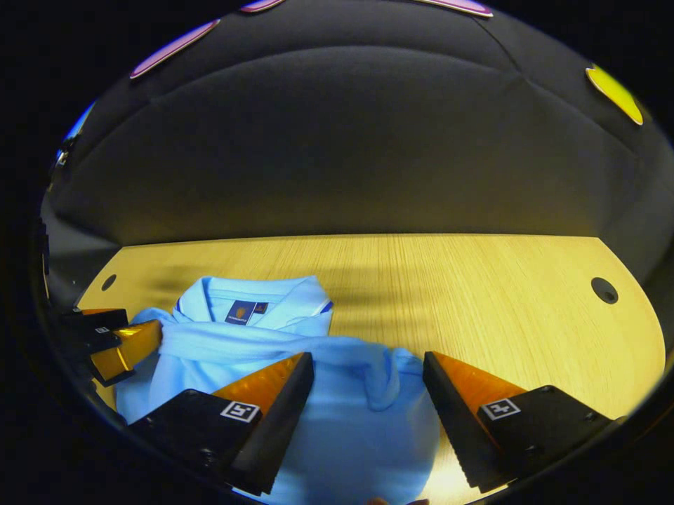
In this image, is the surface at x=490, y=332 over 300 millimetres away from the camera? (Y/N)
N

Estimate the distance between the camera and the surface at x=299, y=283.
220 millimetres

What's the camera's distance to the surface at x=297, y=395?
101 millimetres

